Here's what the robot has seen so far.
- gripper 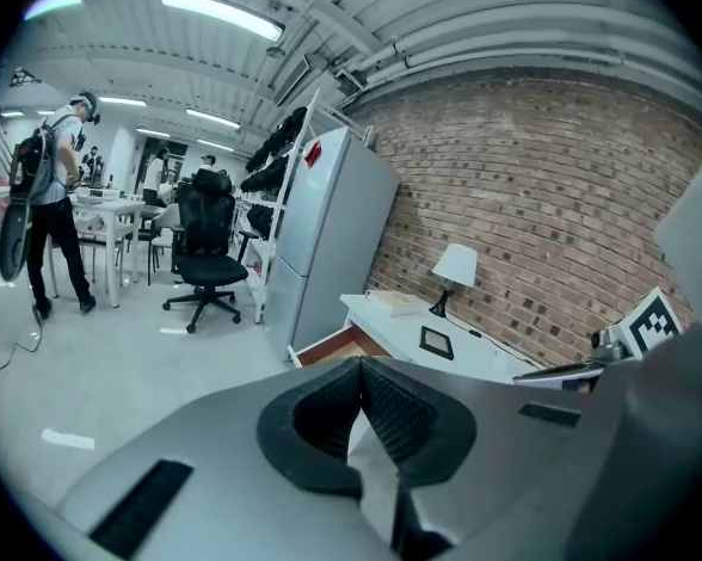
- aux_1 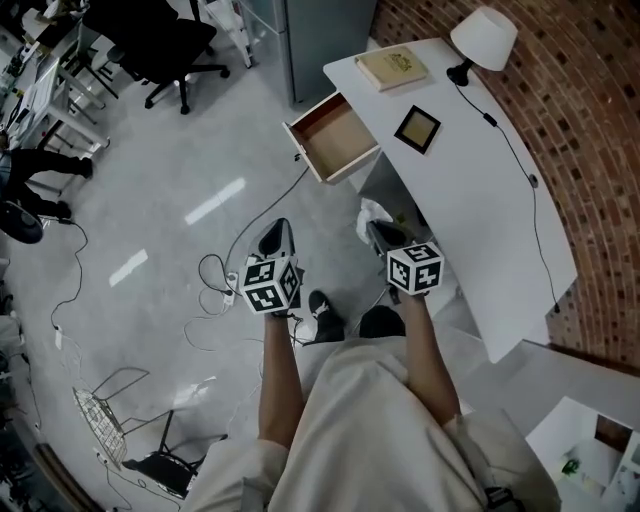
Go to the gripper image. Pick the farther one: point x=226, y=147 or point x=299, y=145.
Point x=226, y=147
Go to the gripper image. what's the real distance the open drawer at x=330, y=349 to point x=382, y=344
10.0 in
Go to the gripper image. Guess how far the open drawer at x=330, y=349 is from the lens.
29.8 in
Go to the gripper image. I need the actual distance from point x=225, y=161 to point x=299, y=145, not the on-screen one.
189.2 in
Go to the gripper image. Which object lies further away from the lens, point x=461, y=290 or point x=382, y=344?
Point x=461, y=290
